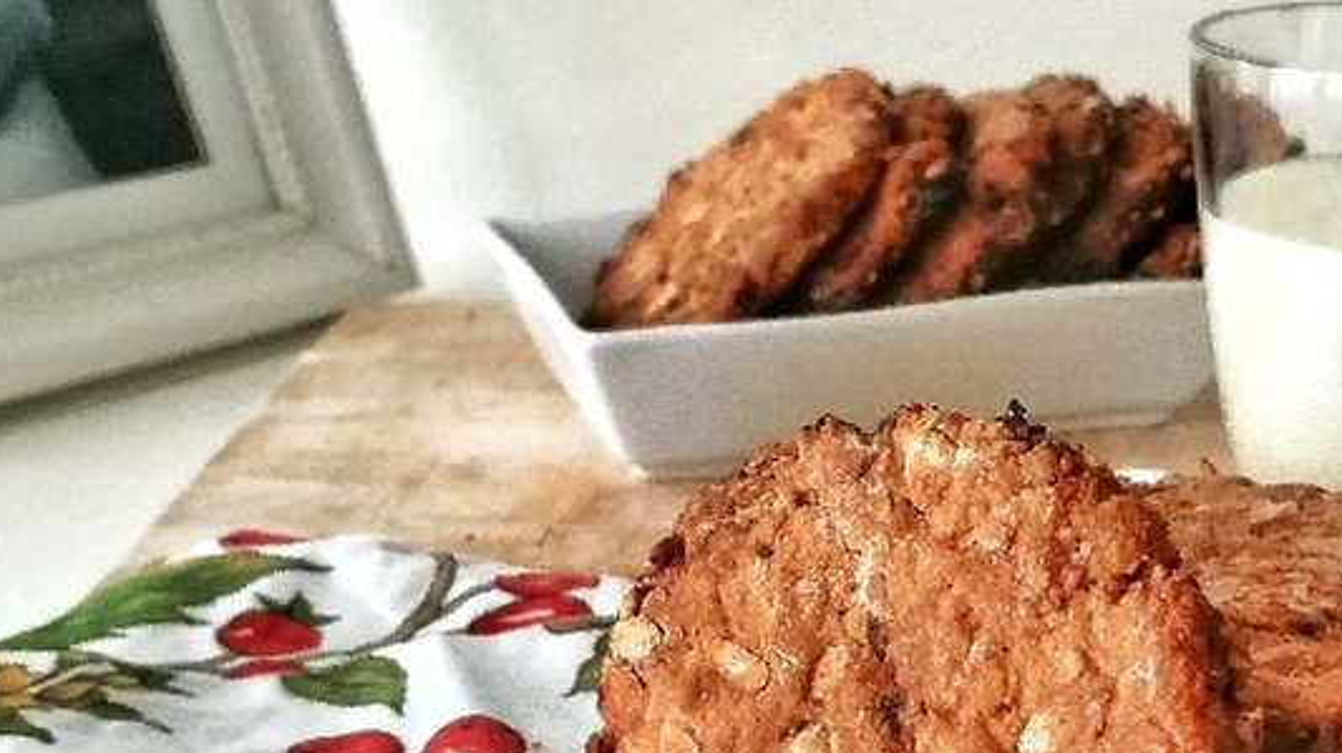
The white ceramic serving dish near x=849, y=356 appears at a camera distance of 52.0 cm.
